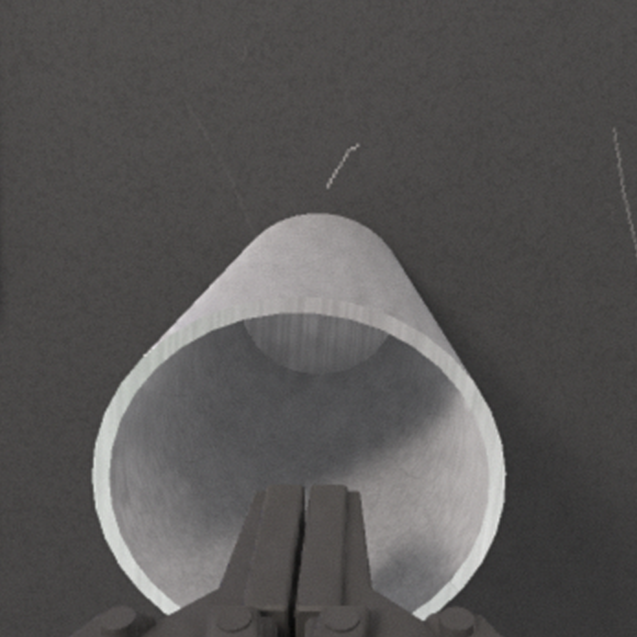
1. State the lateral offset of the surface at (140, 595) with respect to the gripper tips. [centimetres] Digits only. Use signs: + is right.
-7.0
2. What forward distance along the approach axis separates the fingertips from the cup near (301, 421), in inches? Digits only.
3.7
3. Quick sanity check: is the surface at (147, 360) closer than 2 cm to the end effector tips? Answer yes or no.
No.
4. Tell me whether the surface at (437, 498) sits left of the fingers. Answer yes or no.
No.
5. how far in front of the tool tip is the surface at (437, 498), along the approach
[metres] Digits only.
0.037
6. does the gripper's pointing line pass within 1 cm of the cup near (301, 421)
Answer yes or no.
No.
